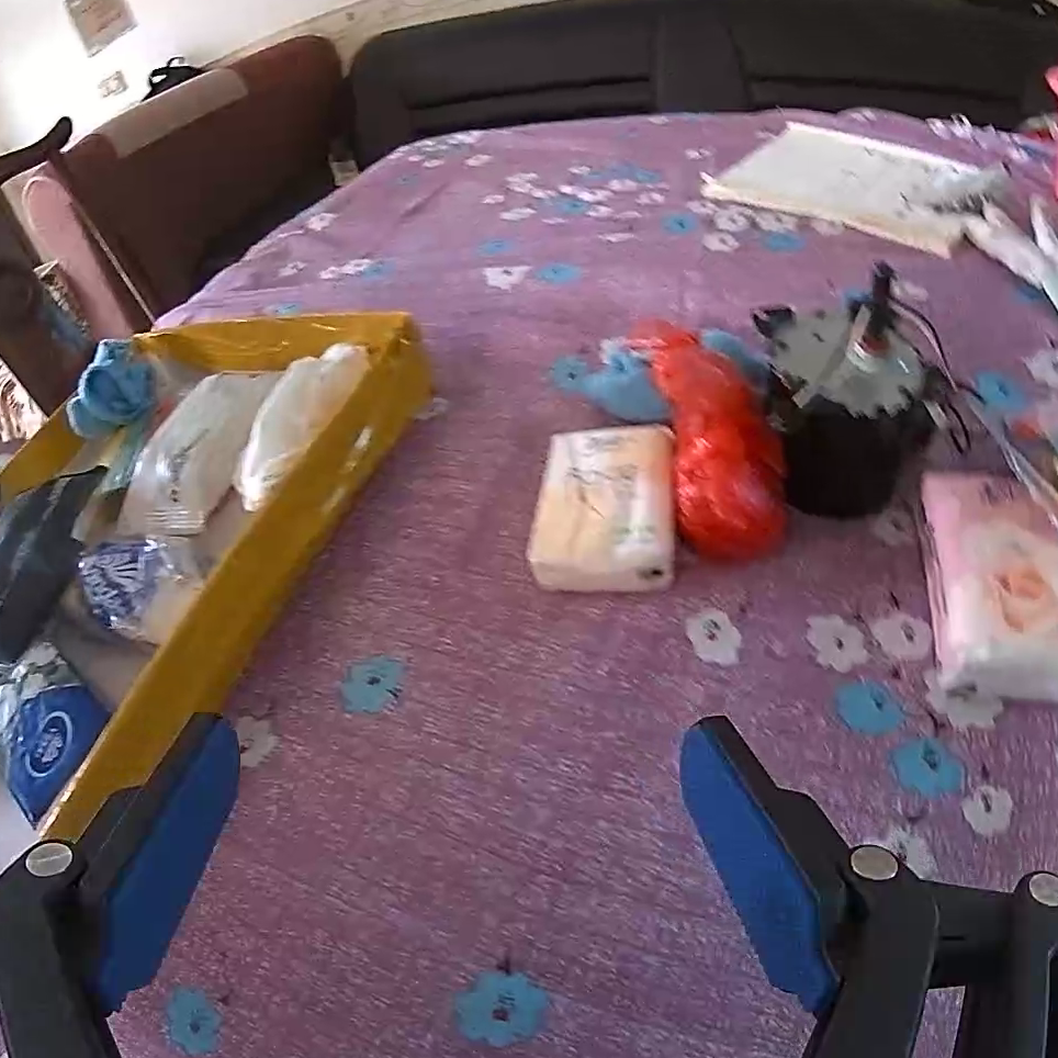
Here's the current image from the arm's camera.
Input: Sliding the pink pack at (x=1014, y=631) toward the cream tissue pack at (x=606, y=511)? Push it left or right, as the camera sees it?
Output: left
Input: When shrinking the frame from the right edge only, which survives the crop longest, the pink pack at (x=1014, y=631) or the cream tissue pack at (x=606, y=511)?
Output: the cream tissue pack
